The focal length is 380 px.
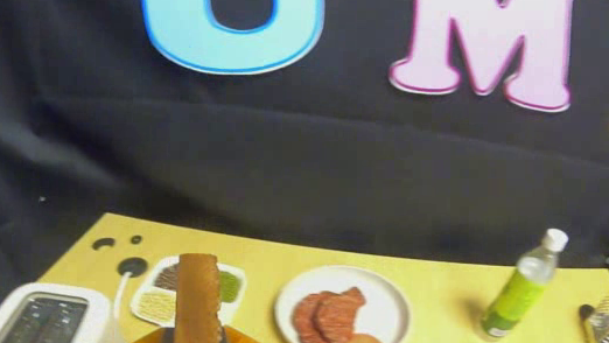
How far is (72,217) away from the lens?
0.80 metres

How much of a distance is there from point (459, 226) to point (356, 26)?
0.46 metres

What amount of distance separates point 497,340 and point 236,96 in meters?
0.62

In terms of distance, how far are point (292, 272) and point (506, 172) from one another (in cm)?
44.9

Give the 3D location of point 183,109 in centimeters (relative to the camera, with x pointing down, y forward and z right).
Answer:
(-12.8, 63.7, -20.7)

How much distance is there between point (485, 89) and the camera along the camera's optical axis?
1.884 ft

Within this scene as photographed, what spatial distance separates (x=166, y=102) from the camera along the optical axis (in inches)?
24.88

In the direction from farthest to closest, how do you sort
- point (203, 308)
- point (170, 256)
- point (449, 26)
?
point (170, 256)
point (449, 26)
point (203, 308)

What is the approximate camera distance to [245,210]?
0.74 metres

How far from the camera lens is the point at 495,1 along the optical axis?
19.45 inches

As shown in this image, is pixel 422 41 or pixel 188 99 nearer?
pixel 422 41

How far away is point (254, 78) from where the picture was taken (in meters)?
0.60

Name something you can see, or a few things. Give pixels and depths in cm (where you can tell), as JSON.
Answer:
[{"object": "green bottle", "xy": [522, 288]}, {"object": "white plate", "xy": [382, 309], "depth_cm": 56.2}, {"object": "white tray", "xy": [160, 298], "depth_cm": 51.5}]

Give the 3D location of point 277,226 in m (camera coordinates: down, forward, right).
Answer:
(0.125, 0.750, -0.052)

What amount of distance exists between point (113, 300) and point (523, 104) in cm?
77.4

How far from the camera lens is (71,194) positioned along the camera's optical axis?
76.4cm

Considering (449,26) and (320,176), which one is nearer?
(449,26)

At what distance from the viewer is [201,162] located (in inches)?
27.22
